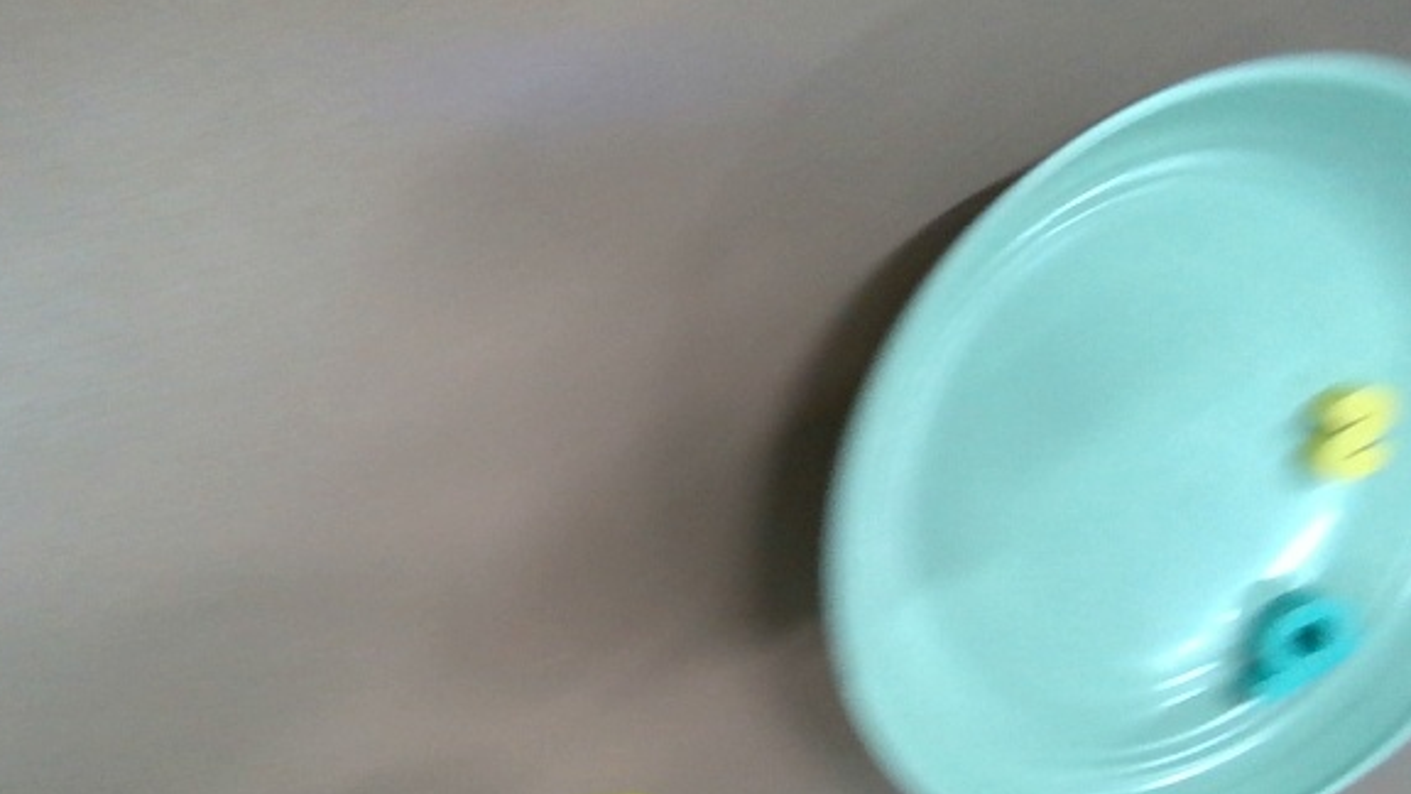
Query: With pixel rows counted downward from the top edge, which has the larger row number, the small yellow letter seen at x=1355, y=430 or the teal letter seen at x=1299, y=643?
Result: The teal letter
Query: If someone blew on the small yellow letter seen at x=1355, y=430 from the side facing the middle of the photo, which way would it drift in the image, left or right?
Result: Right
